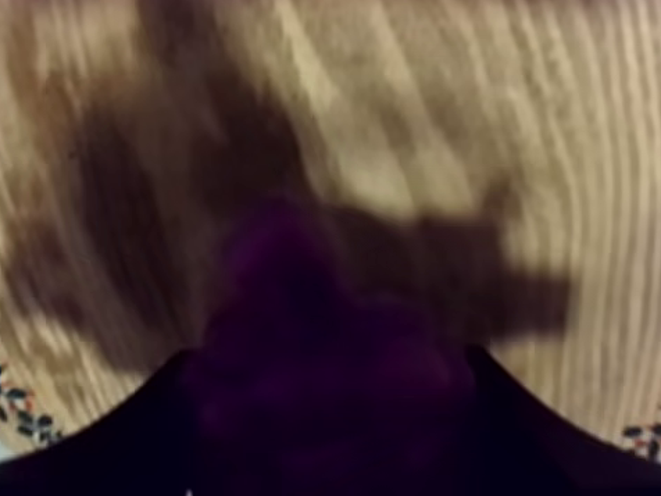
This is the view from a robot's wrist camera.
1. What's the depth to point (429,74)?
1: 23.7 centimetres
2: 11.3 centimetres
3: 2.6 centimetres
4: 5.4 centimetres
2
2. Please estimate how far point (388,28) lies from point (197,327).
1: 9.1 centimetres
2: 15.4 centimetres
1
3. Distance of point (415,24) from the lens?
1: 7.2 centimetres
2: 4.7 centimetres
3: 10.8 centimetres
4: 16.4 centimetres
3
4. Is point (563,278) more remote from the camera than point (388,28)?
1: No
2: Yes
2
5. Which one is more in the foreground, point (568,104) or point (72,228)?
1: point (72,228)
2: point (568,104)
2
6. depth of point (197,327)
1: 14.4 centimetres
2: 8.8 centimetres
1
